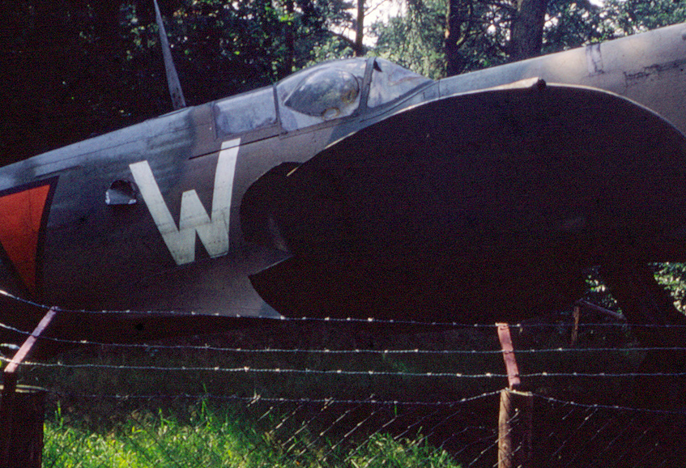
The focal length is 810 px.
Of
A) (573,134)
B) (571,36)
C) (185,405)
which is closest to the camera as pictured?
(573,134)

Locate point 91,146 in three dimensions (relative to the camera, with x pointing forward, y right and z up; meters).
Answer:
(5.86, -1.78, 0.63)

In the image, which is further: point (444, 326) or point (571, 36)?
point (571, 36)

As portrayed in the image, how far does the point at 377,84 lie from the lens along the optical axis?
17.9 feet

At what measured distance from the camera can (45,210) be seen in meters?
5.79

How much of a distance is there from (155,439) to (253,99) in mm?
2324

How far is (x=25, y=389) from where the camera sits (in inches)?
120

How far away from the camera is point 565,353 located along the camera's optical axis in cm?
776

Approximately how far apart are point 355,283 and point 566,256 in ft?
4.61

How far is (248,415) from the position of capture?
5.64m

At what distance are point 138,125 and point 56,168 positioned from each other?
650 millimetres

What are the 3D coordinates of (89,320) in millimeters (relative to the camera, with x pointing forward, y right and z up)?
(6289, -1906, -641)

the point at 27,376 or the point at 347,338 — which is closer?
the point at 27,376

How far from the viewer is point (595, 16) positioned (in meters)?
23.3

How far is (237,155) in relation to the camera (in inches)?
214

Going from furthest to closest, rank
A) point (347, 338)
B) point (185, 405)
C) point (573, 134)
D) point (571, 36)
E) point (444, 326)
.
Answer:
point (571, 36) > point (347, 338) > point (185, 405) > point (444, 326) > point (573, 134)

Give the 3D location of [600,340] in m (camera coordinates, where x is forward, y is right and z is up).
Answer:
(9.78, 3.11, -1.27)

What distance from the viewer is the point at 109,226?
18.6 ft

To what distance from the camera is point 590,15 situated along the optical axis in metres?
23.3

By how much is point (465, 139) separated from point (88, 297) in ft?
9.73

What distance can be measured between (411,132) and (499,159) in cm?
54

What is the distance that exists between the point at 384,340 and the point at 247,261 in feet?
14.1

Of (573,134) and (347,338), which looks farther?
(347,338)
